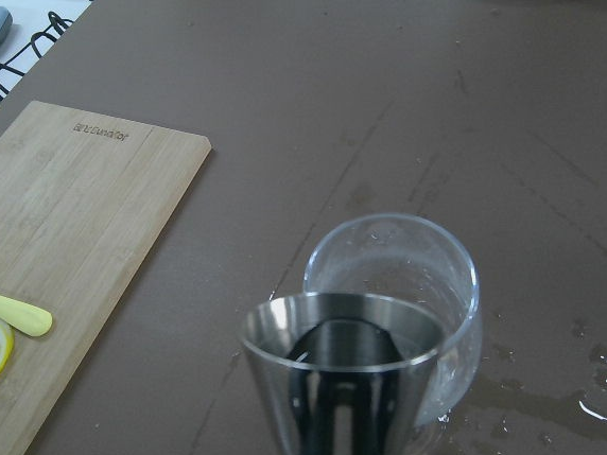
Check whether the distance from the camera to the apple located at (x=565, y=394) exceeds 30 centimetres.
This image doesn't seem to have an apple in it.
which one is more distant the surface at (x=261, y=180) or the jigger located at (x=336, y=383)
Looks like the surface at (x=261, y=180).
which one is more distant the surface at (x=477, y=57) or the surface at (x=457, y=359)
The surface at (x=477, y=57) is more distant.
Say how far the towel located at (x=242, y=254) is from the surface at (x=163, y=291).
I'd need a view that shows the towel, and this one doesn't.
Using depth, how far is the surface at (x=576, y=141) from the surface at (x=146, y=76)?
It comes to 45.9 centimetres.
